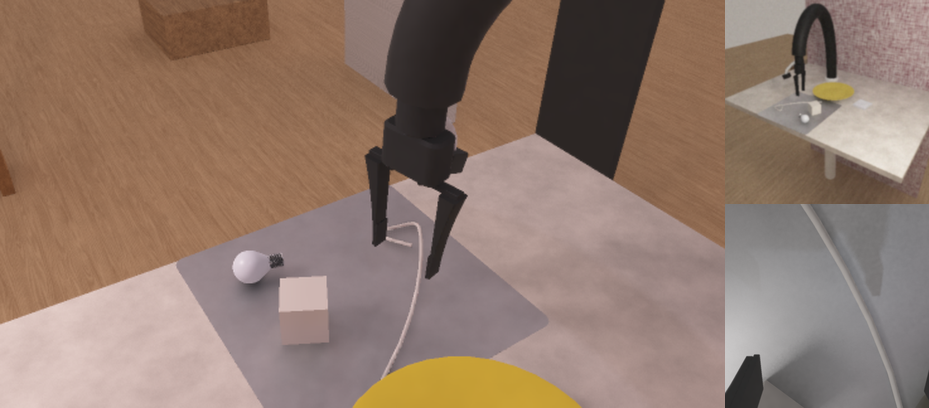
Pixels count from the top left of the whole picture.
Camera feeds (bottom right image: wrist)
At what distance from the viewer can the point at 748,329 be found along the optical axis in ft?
0.542

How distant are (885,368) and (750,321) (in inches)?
3.98

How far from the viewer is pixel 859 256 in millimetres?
143

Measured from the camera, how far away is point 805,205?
128 millimetres

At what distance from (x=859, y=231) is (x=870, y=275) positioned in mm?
27

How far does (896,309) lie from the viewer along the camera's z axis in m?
0.156

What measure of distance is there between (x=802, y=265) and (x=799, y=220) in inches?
1.03

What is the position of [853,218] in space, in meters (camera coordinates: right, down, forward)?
(0.015, -0.049, 0.134)

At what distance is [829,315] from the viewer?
15.9 cm

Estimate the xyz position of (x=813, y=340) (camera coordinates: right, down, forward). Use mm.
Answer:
(-9, 24, 167)

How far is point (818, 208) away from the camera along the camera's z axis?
0.435 feet

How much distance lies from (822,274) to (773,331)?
0.054 m

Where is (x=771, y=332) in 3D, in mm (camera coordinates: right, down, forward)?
(-39, 19, 166)

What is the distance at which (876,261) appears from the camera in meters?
0.143

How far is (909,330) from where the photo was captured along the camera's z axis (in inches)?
6.36

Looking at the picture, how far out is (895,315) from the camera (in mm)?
158

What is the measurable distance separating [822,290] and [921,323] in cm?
7.0

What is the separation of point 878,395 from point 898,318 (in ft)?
0.221
